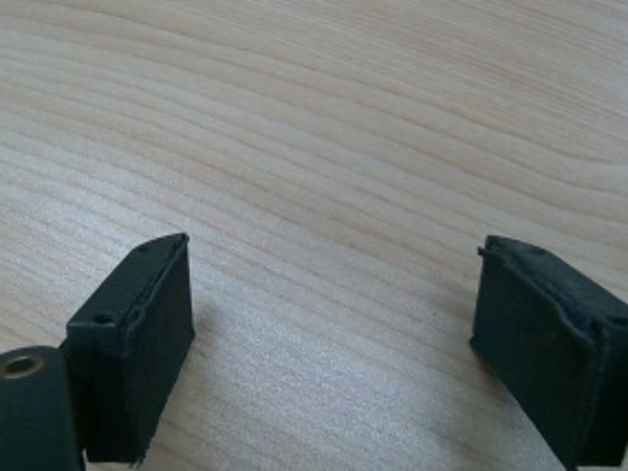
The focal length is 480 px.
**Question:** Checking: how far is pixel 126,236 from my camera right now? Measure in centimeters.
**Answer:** Somewhere near 11.7 centimeters.

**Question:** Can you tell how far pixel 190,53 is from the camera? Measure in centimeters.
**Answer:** I'd say 15.1 centimeters.

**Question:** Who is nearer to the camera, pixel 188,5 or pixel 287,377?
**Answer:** That would be pixel 287,377.

